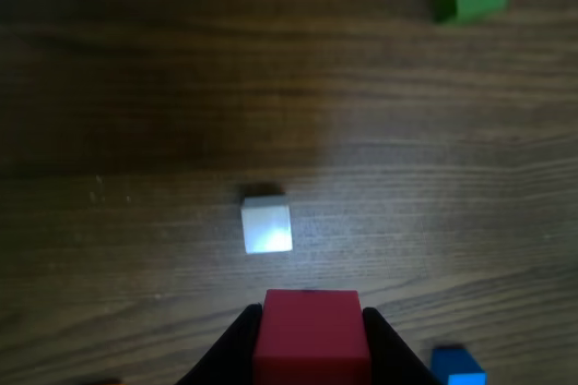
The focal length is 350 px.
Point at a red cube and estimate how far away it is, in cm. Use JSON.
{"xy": [310, 359], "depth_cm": 7.6}
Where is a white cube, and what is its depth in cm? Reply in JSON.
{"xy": [264, 208], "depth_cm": 19.2}
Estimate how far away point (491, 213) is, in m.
0.233
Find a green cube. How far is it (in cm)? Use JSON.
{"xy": [449, 16], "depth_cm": 19.0}
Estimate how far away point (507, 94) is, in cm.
21.8
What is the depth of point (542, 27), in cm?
21.2
